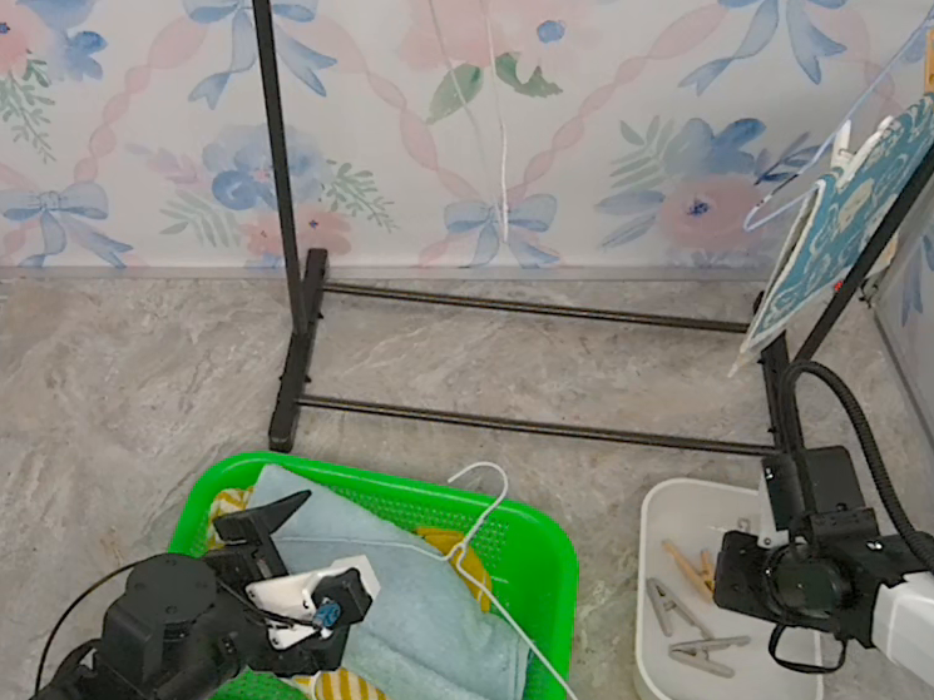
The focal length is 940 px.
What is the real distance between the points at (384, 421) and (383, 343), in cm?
12.2
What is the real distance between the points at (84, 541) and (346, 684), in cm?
33.2
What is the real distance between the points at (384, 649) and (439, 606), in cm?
8.3
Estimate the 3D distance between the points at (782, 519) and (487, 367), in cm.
47.4
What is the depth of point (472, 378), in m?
1.134
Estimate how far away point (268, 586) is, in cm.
68.1
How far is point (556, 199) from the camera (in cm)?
118.6
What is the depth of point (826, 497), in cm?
69.2
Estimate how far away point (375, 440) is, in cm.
107.4
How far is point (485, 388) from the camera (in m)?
1.124
